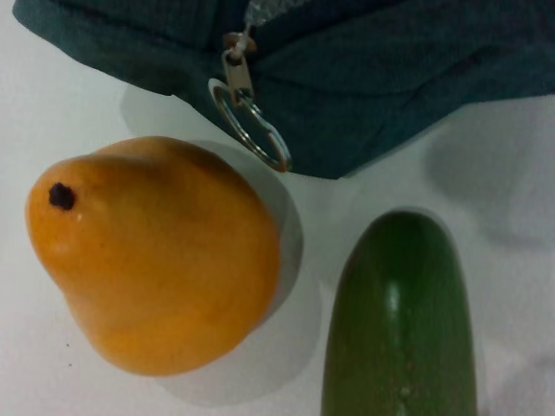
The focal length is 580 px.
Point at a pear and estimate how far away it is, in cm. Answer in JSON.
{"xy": [158, 253], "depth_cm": 15.3}
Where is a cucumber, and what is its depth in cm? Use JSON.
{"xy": [402, 321], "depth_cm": 16.6}
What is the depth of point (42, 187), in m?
0.14
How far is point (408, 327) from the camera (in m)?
0.17
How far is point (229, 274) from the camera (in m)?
0.17
